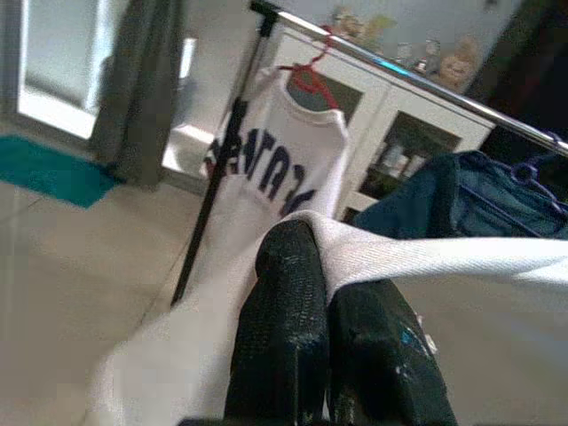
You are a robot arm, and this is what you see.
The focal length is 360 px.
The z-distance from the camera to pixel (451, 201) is 29.8 inches.
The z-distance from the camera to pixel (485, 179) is 30.1 inches.
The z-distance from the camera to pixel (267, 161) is 27.4 inches.
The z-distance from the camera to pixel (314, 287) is 2.5 inches.
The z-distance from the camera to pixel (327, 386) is 2.5 inches.
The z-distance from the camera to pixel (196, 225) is 31.2 inches.
